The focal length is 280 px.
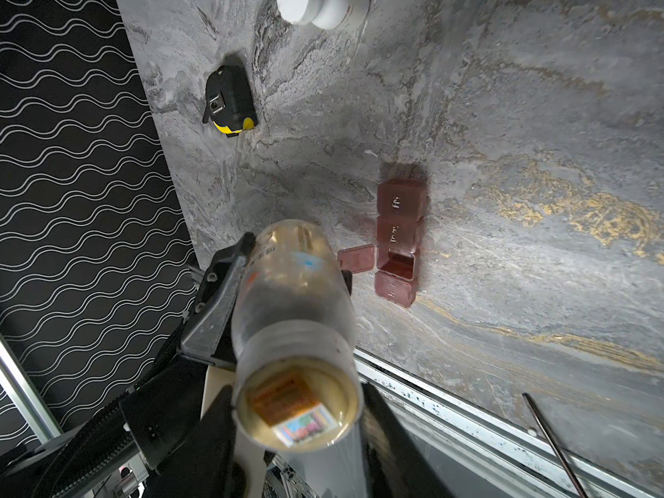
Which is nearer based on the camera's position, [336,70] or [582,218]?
[582,218]

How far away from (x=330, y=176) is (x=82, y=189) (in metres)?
0.552

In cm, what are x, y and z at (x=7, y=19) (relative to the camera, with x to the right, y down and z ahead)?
(-56.0, -37.1, 40.4)

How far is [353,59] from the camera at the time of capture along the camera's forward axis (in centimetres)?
24.8

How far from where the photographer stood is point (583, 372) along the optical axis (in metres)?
0.236

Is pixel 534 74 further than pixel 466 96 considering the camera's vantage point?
No

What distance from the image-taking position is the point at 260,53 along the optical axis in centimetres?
30.8

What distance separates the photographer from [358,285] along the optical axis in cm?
34.9

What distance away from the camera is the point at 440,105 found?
0.731ft

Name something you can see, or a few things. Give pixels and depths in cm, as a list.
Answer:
- containers (398, 241): 26.4 cm

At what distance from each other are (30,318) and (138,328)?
0.202 meters

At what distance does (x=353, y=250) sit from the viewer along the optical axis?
277 millimetres

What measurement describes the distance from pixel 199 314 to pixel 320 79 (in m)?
0.238

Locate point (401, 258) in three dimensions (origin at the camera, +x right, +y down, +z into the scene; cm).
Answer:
(6.6, 0.9, 28.7)

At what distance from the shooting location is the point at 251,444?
15.0cm

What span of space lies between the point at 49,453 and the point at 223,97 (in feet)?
1.246

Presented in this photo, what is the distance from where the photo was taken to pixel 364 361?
0.398 metres

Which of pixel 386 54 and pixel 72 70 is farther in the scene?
pixel 72 70
